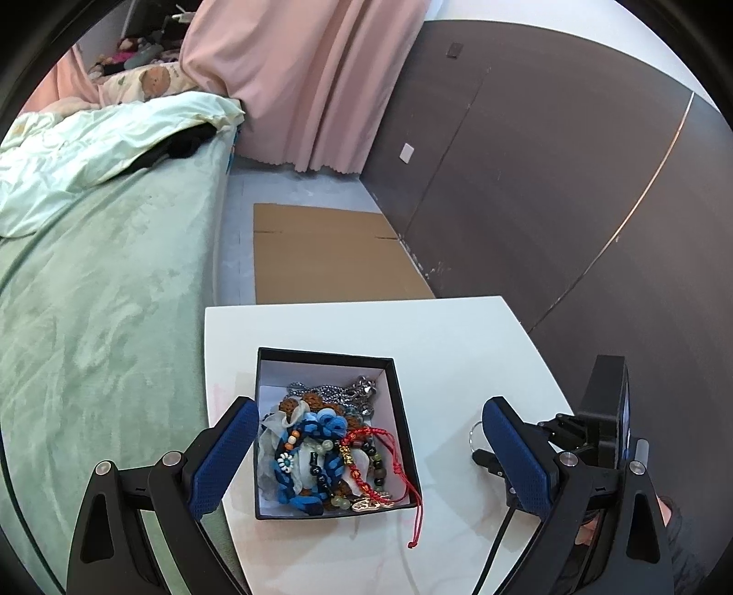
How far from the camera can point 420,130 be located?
44.05 inches

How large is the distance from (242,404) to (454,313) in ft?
1.095

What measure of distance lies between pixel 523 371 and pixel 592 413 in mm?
231

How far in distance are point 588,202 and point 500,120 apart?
1.479 feet

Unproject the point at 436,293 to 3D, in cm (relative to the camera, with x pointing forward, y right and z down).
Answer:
(114.4, 28.0, -10.2)

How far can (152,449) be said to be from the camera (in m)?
0.157

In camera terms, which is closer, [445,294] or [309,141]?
[445,294]

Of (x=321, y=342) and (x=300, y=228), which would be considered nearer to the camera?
(x=321, y=342)

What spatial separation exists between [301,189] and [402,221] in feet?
1.917

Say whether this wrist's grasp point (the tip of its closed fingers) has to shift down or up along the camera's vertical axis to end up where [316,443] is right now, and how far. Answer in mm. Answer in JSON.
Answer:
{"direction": "down", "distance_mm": 57}

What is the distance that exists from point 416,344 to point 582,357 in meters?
0.590

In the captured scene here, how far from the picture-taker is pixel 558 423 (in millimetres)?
237

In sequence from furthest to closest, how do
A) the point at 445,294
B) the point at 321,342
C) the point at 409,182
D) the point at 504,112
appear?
the point at 409,182 > the point at 445,294 > the point at 504,112 > the point at 321,342

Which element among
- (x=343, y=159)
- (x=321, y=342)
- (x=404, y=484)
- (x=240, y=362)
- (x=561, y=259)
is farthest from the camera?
(x=343, y=159)

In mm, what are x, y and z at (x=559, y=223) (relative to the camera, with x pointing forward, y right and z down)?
(630, 537, -268)

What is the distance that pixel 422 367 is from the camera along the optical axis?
306mm

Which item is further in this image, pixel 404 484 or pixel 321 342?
pixel 321 342

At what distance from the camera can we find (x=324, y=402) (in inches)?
8.65

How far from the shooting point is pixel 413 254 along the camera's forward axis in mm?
1266

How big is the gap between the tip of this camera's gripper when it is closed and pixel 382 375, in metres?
0.099

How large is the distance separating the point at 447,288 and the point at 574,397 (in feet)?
2.097

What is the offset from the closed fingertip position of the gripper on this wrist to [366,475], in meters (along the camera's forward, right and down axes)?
(0.058, -0.001, 0.083)

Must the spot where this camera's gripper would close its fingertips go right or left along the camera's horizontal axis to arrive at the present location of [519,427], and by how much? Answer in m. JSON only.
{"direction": "right", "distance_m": 0.053}

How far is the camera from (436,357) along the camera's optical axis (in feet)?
1.055

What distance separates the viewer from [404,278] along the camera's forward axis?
3.808 feet

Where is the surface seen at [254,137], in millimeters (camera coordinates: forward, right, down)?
(1193, -614, -965)

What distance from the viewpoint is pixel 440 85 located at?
0.944 meters
